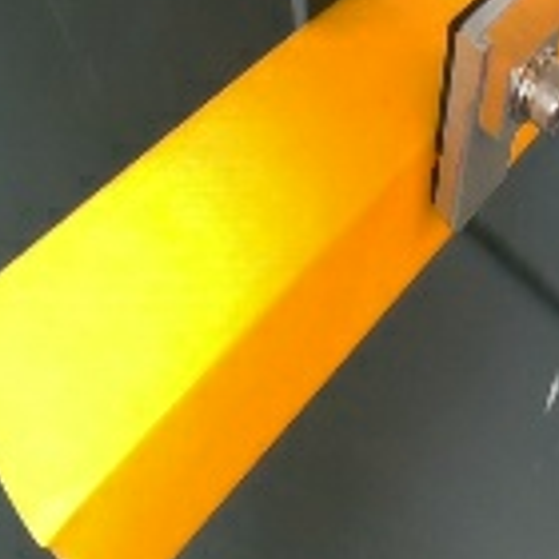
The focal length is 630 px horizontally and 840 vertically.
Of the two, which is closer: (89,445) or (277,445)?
(89,445)

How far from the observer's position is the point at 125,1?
300 mm

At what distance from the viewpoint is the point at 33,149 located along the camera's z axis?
11.25 inches

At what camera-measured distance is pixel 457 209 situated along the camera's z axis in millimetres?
137

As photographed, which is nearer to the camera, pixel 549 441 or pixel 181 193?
pixel 181 193

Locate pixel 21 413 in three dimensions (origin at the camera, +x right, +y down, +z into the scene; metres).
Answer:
(-0.043, 0.017, 0.112)

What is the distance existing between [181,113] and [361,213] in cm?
20.6

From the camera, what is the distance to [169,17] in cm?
31.0

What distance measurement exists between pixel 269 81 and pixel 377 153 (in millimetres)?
30

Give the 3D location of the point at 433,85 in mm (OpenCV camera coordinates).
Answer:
(36, -34, 141)

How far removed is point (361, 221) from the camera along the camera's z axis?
0.13 m

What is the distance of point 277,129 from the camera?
0.14 metres

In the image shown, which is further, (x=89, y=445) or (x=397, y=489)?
(x=397, y=489)

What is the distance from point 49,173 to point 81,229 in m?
0.17

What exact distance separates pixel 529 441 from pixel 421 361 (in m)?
0.07

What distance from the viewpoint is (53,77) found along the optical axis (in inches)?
11.31

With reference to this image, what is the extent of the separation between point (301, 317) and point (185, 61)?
0.701 feet

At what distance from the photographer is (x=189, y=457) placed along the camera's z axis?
0.393ft

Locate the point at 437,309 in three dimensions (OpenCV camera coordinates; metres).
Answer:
(0.096, 0.014, 0.372)

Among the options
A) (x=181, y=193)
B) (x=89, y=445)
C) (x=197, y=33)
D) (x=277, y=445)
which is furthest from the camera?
(x=277, y=445)

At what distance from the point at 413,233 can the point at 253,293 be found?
0.05m

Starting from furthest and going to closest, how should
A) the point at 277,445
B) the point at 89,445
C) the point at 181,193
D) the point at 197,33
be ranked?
the point at 277,445 > the point at 197,33 > the point at 181,193 > the point at 89,445

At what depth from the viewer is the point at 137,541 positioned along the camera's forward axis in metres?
0.12
